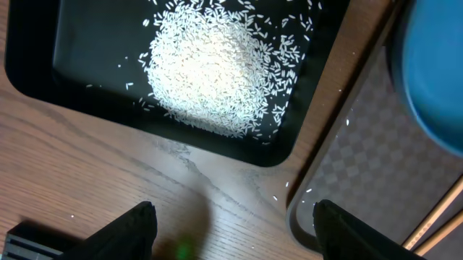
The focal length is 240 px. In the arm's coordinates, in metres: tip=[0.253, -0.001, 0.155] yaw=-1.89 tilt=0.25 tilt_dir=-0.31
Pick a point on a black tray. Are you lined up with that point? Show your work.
Black tray: pixel (73, 37)
Spot straight below the gripper: (232, 130)
Gap right in the picture ≈ -0.164 m
Gap up in the picture ≈ 0.095 m
Picture right, in the arm's axes = (cos(yaw), sin(yaw)) = (cos(-1.89), sin(-1.89)) = (-0.314, -0.949)
Picture up, in the arm's axes = (-sin(yaw), cos(yaw)) = (0.949, -0.314)
Move = gap right × picture right + gap up × picture up = -0.164 × (-0.314, -0.949) + 0.095 × (0.949, -0.314) = (0.142, 0.126) m
Target = tip + move = (0.253, -0.001) + (0.142, 0.126) = (0.395, 0.125) m
Distance to move = √(0.142² + 0.126²) = 0.190 m
Lined up (within 0.02 m)? 0.190 ≥ 0.02, so no
